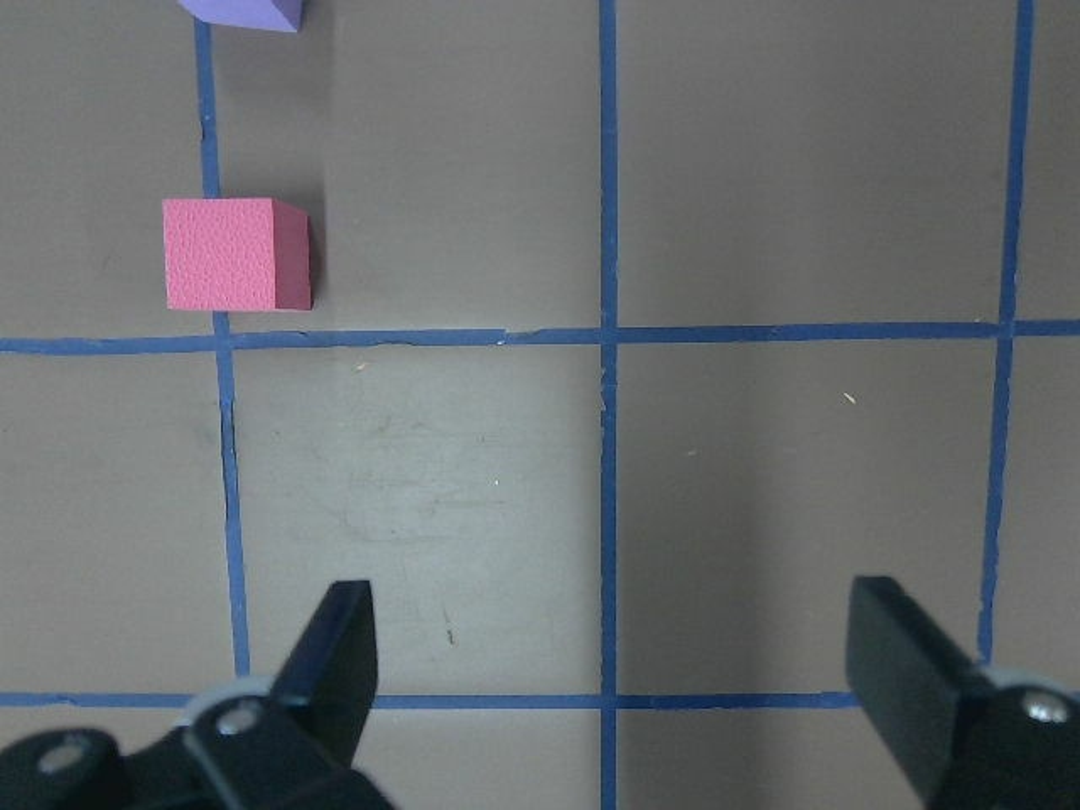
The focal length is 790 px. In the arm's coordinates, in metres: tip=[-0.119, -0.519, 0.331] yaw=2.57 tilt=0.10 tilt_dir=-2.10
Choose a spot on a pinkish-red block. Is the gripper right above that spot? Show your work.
Pinkish-red block: at (233, 252)
Spot straight below the gripper: (588, 408)
Gap right in the image ≈ -0.191 m
Gap up in the image ≈ 0.094 m
Image right, in the arm's axes = (cos(yaw), sin(yaw)) = (cos(2.57), sin(2.57)) = (-0.841, 0.541)
Image up, in the arm's axes = (-sin(yaw), cos(yaw)) = (-0.541, -0.841)
Move = gap right × image right + gap up × image up = -0.191 × (-0.841, 0.541) + 0.094 × (-0.541, -0.841) = (0.110, -0.182) m
New position = tip + move = (-0.119, -0.519) + (0.110, -0.182) = (-0.009, -0.701) m
Length of the move = √(0.110² + (-0.182)²) = 0.213 m
Lined up (within 0.02 m)? 0.213 ≥ 0.02, so no
